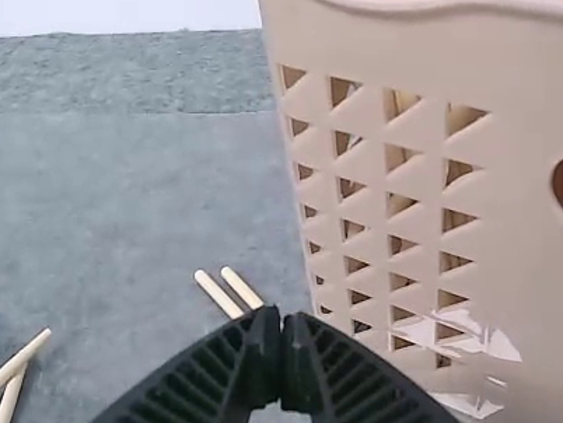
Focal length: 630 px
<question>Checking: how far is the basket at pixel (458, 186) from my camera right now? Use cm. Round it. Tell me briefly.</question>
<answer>The camera is 14 cm from the basket at pixel (458, 186).</answer>
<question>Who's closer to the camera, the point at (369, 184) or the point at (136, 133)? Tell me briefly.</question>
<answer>The point at (369, 184) is in front.</answer>
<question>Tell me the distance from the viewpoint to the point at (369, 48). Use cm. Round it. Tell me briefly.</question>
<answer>Somewhere near 13 cm.</answer>
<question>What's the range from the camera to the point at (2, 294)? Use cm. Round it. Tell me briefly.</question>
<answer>Its depth is about 31 cm.</answer>
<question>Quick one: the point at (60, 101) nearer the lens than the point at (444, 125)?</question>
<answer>No</answer>
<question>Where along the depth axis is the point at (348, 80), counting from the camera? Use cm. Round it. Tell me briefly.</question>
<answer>14 cm from the camera.</answer>
